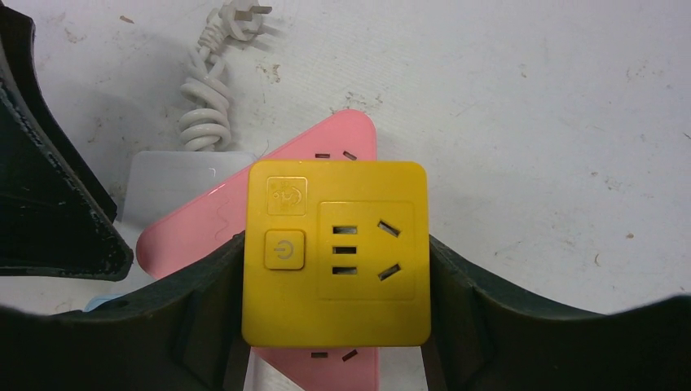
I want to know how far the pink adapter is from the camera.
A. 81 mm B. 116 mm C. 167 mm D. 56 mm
C
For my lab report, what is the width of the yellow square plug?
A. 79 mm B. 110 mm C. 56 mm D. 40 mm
C
